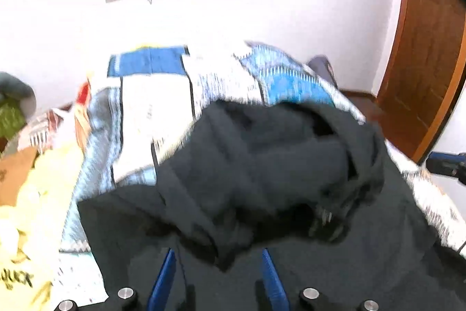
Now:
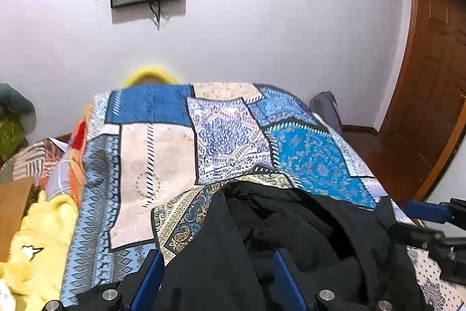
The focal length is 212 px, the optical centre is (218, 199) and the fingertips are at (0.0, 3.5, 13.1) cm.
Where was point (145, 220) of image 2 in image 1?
[145, 152]
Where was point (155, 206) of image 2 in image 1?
[155, 141]
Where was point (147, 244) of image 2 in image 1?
[148, 170]
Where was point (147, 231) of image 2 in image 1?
[148, 159]
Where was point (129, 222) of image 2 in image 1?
[131, 155]
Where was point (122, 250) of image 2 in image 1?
[124, 179]
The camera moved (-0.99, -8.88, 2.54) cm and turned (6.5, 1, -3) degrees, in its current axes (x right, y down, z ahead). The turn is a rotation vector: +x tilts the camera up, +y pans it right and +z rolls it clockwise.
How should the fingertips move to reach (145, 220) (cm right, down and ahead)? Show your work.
Match in image 1: (145, 152)
Lens distortion: too large to triangulate
Depth ≈ 33.4 cm
Right of the camera ≈ -12.1 cm
Down from the camera ≈ 3.5 cm
From the fingertips = (right, down, depth) − fingertips = (-12.1, 3.5, 33.4) − (0.0, 3.5, 13.1) = (-12.1, 0.0, 20.3) cm
Between the fingers? no
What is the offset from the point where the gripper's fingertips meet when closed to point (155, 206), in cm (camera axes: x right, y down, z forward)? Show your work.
Match in image 1: (155, 141)
Lens distortion: too large to triangulate
Depth ≈ 36.3 cm
Right of the camera ≈ -11.2 cm
Down from the camera ≈ 1.2 cm
From the fingertips = (right, down, depth) − fingertips = (-11.2, 1.2, 36.3) − (0.0, 3.5, 13.1) = (-11.2, -2.3, 23.2) cm
Between the fingers? no
